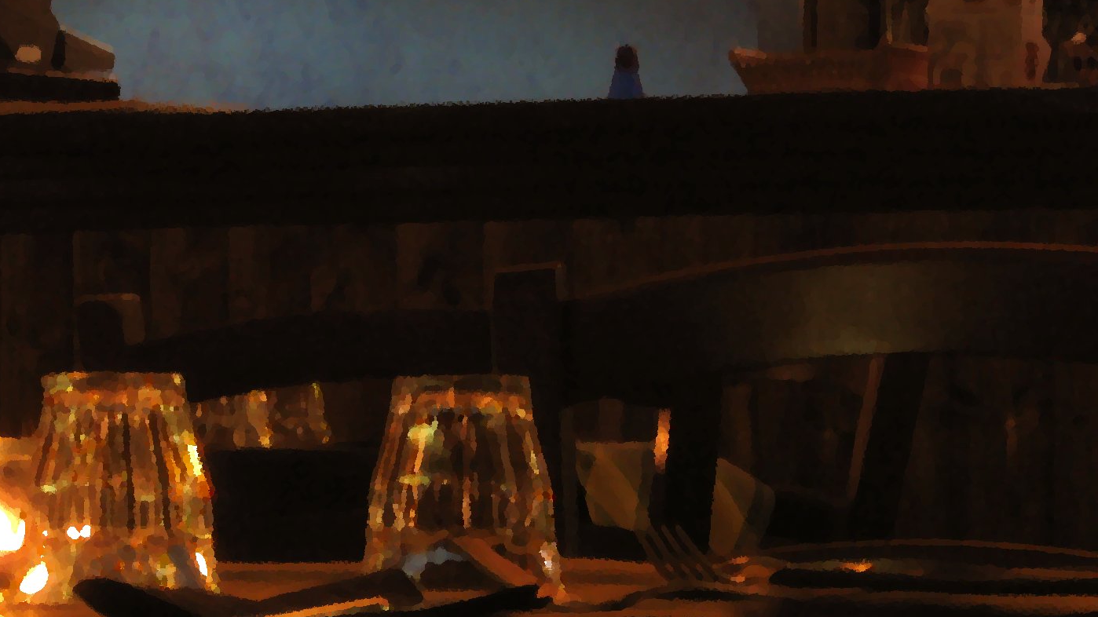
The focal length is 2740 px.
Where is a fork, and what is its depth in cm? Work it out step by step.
Position in the image: (682, 560)
Edge pixels: (635, 531), (737, 588)
Apparent size = √((737 - 635)² + (588 - 531)²) = 117 px
Physical size ≈ 5.7 cm
Distance = focal length × physical size / apparent size = 2740 × 5.7 / 117 = 133.5 cm
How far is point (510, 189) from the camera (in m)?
2.680
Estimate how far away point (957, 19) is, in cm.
263.2
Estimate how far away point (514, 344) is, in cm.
166.8
